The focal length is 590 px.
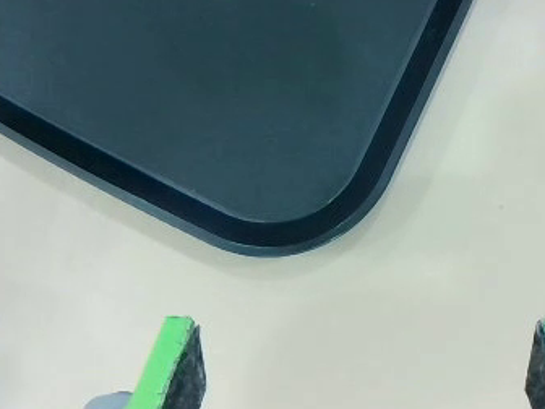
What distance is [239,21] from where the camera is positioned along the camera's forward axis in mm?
266

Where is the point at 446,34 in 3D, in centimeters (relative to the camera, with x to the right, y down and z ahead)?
(8.0, -7.9, 25.6)

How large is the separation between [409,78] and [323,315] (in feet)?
0.389

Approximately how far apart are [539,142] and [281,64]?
13.2 centimetres

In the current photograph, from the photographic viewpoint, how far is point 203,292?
0.275 metres

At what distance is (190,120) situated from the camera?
0.881ft

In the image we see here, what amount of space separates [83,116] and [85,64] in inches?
0.98

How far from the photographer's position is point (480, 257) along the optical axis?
0.270 m

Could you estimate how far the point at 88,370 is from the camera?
27.8 cm

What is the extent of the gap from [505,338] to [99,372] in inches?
7.99

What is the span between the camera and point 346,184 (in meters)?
0.268

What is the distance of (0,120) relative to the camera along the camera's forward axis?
26.8 cm

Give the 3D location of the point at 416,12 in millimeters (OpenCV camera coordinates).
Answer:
(67, -92, 263)

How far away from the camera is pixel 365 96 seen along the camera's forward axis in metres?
0.266

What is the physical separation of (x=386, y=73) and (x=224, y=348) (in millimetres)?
151

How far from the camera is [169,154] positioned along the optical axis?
27.0 cm

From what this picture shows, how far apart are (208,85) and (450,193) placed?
125mm

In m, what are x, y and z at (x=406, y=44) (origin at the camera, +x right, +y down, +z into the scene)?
(0.062, -0.076, 0.264)
